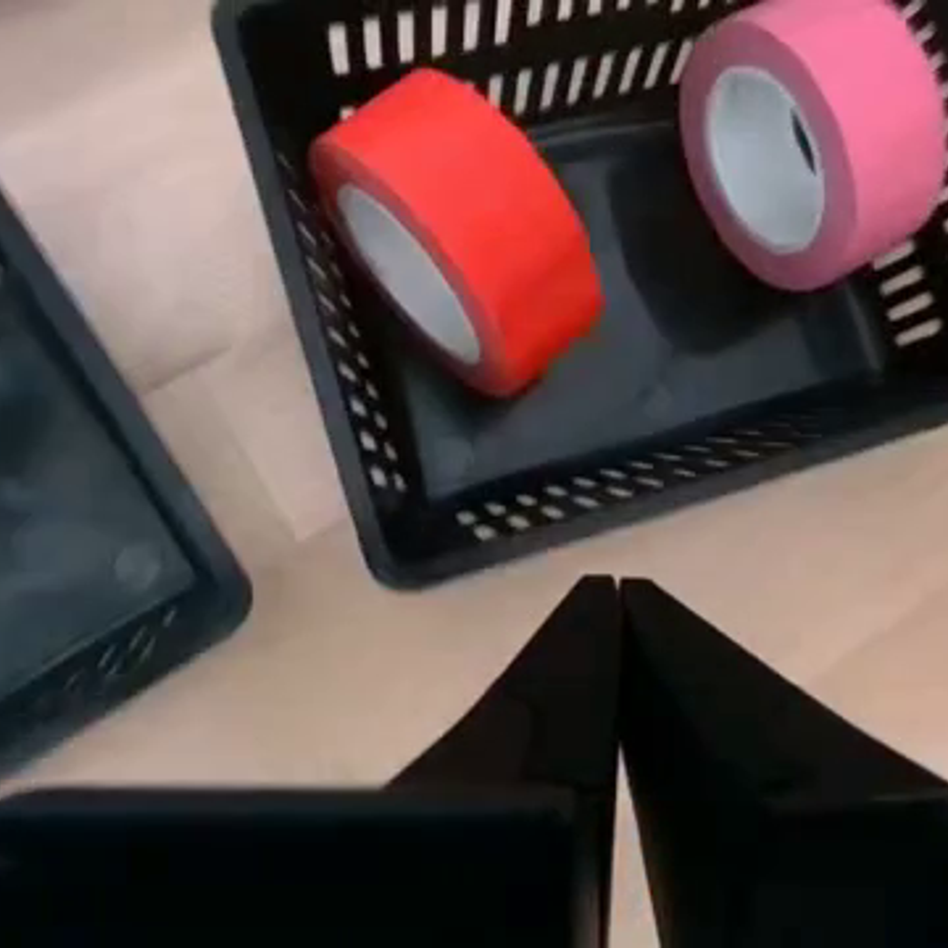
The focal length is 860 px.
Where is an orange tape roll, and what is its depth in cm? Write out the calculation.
Location: (438, 188)
Endpoints: (369, 100), (560, 355)
Apparent size = sqrt((560 - 369)**2 + (355 - 100)**2) = 319 px
Physical size ~ 5.9 cm
Depth = focal length * physical size / apparent size = 860 * 5.9 / 319 = 15.9 cm
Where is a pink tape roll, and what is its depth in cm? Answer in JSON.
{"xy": [815, 106], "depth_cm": 15.9}
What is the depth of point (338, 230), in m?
0.183
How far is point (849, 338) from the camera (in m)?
0.227
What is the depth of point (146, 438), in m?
0.144
